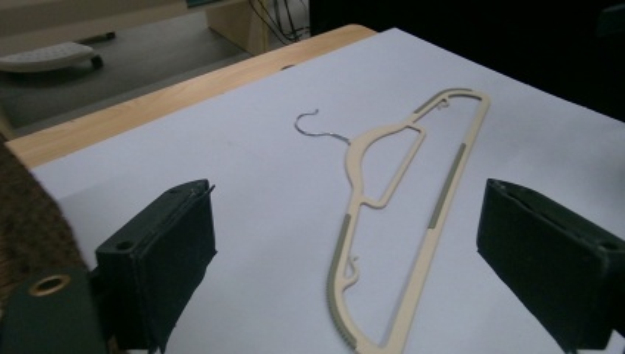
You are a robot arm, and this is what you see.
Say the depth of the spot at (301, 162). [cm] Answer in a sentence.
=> From where the picture was taken, the spot at (301, 162) is about 36.3 cm away.
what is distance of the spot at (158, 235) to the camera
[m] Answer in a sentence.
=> The z-distance from the camera to the spot at (158, 235) is 0.068 m.
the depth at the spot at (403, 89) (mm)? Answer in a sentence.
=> Seen from the camera, the spot at (403, 89) lies at a depth of 481 mm.
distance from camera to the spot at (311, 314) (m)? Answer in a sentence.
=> Seen from the camera, the spot at (311, 314) lies at a depth of 0.247 m.
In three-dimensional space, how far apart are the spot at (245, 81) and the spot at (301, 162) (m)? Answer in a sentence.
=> From the spot at (245, 81) to the spot at (301, 162) it is 0.222 m.
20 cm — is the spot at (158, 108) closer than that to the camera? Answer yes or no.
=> No
